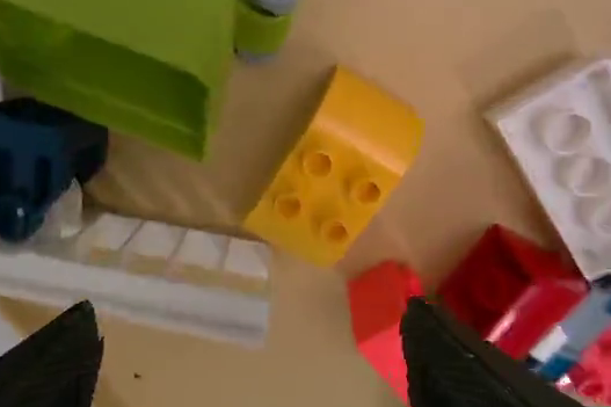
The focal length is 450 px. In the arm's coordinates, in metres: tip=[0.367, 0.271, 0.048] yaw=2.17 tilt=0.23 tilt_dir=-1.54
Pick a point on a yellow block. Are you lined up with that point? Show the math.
Yellow block: pixel (337, 167)
Spot straight below the gripper: (282, 220)
Error right in the image ≈ 0.017 m
Error up in the image ≈ 0.019 m
Image right, in the arm's axes = (cos(yaw), sin(yaw)) = (cos(2.17), sin(2.17)) = (-0.564, 0.826)
Image up, in the arm's axes = (-sin(yaw), cos(yaw)) = (-0.826, -0.564)
Move = error right × image right + error up × image up = 0.017 × (-0.564, 0.826) + 0.019 × (-0.826, -0.564) = (-0.025, 0.003) m
New position = tip + move = (0.367, 0.271) + (-0.025, 0.003) = (0.342, 0.274) m
Length of the move = √((-0.025)² + 0.003²) = 0.025 m
Lined up (within 0.02 m)? 0.025 ≥ 0.02, so no
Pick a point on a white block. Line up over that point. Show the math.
White block: pixel (119, 277)
Spot straight below the gripper: (282, 220)
Error right in the image ≈ -0.044 m
Error up in the image ≈ -0.011 m
Image right, in the arm's axes = (cos(yaw), sin(yaw)) = (cos(2.17), sin(2.17)) = (-0.564, 0.826)
Image up, in the arm's axes = (-sin(yaw), cos(yaw)) = (-0.826, -0.564)
Move = error right × image right + error up × image up = -0.044 × (-0.564, 0.826) + (-0.011) × (-0.826, -0.564) = (0.034, -0.030) m
New position = tip + move = (0.367, 0.271) + (0.034, -0.030) = (0.401, 0.241) m
Length of the move = √(0.034² + (-0.030)²) = 0.045 m
Lined up before the move (within 0.02 m)? 0.045 ≥ 0.02, so no
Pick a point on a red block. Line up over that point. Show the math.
Red block: pixel (379, 313)
Spot straight below the gripper: (282, 220)
Error right in the image ≈ 0.033 m
Error up in the image ≈ -0.032 m
Image right, in the arm's axes = (cos(yaw), sin(yaw)) = (cos(2.17), sin(2.17)) = (-0.564, 0.826)
Image up, in the arm's axes = (-sin(yaw), cos(yaw)) = (-0.826, -0.564)
Move = error right × image right + error up × image up = 0.033 × (-0.564, 0.826) + (-0.032) × (-0.826, -0.564) = (0.008, 0.045) m
New position = tip + move = (0.367, 0.271) + (0.008, 0.045) = (0.375, 0.316) m
Length of the move = √(0.008² + 0.045²) = 0.046 m
Lined up before the move (within 0.02 m)? 0.046 ≥ 0.02, so no
